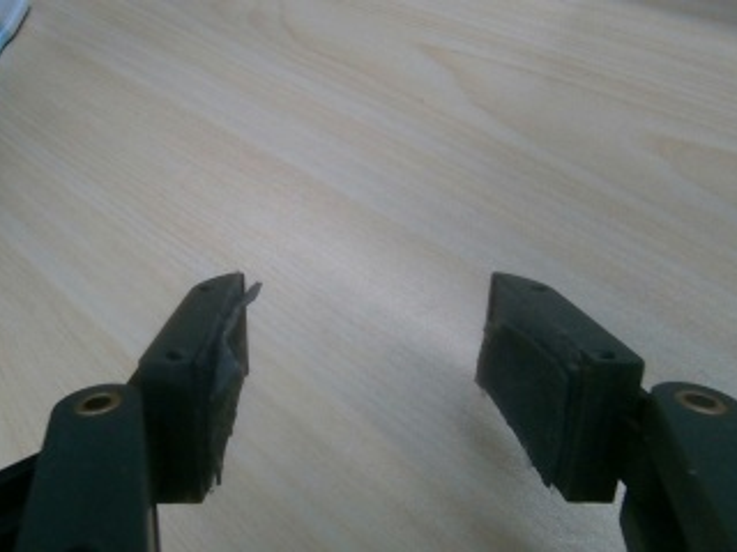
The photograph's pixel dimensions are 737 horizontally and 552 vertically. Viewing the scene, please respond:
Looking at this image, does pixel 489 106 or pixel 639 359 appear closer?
pixel 639 359

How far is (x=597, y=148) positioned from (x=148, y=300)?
14.8 cm

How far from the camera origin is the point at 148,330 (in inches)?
5.83

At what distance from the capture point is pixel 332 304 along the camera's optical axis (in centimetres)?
14.6

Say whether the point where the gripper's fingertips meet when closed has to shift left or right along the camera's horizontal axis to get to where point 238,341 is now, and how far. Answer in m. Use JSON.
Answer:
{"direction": "left", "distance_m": 0.022}

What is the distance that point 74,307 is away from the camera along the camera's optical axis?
0.155 m

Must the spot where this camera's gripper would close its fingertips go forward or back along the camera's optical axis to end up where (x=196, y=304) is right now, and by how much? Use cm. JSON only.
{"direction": "back", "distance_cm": 2.9}

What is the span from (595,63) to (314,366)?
5.47 inches

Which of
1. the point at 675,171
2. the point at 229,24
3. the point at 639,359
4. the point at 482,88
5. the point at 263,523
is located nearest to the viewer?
the point at 639,359

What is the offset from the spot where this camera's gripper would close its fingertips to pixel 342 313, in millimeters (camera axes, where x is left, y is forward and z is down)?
(6, 32, 2)

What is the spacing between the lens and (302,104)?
0.184 m

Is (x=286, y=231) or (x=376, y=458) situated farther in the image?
(x=286, y=231)

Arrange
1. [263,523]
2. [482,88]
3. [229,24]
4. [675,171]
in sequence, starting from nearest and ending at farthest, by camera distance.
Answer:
[263,523] < [675,171] < [482,88] < [229,24]

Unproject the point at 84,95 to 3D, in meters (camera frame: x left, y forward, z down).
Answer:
(0.121, 0.201, -0.077)

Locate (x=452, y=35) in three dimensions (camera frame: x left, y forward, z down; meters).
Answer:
(-0.031, 0.191, -0.090)

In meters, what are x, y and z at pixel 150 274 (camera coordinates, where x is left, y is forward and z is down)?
(0.071, 0.157, 0.000)

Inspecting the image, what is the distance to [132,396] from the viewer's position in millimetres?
64

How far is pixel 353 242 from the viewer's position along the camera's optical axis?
0.508ft

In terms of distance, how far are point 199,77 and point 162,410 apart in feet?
0.555

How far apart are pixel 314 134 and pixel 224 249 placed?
0.053 metres

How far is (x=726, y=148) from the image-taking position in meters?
0.155

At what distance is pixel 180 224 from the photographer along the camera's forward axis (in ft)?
0.541

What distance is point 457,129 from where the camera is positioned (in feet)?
0.558

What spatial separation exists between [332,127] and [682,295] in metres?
0.117

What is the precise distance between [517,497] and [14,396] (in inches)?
5.70

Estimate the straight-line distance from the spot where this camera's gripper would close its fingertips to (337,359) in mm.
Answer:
30

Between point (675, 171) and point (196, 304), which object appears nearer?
point (196, 304)
